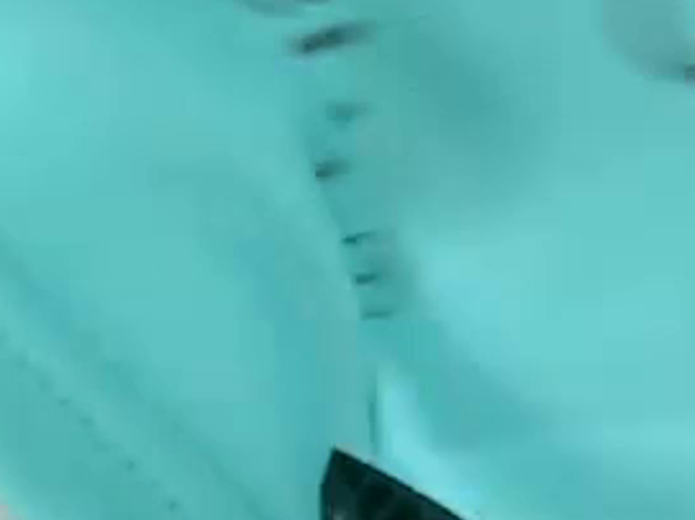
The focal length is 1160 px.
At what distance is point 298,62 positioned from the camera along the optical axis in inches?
5.34

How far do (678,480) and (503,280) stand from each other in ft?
0.124

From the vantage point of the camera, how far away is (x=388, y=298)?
0.147 meters

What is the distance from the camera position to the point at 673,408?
15.2 centimetres

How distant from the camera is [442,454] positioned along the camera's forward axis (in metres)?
0.155

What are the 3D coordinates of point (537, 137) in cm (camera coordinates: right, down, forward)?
(2.3, -1.5, 13.9)

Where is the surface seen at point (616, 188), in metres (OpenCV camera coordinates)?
(0.033, -0.009, 0.141)

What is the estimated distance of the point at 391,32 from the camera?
136mm

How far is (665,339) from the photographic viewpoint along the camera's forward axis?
0.487 ft

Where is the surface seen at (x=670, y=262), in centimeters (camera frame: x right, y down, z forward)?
(4.0, 0.0, 14.4)

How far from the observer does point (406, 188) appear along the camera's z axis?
143 millimetres

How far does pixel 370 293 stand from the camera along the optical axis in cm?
14.6

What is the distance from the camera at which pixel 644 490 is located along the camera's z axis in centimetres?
15.6
